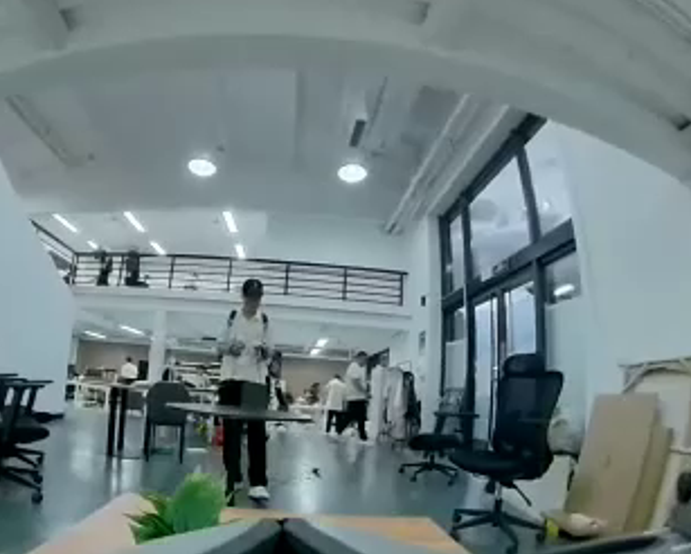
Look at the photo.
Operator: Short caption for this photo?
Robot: Person in a cap standing in a bright workspace
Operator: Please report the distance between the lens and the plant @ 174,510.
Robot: Approx. 1.0ft
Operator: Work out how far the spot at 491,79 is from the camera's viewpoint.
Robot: Approx. 5.4ft
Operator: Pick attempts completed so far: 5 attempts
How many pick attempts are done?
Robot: 5 attempts
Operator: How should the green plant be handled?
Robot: Gently, without crushing its leaves
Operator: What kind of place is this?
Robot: A large, open indoor workspace
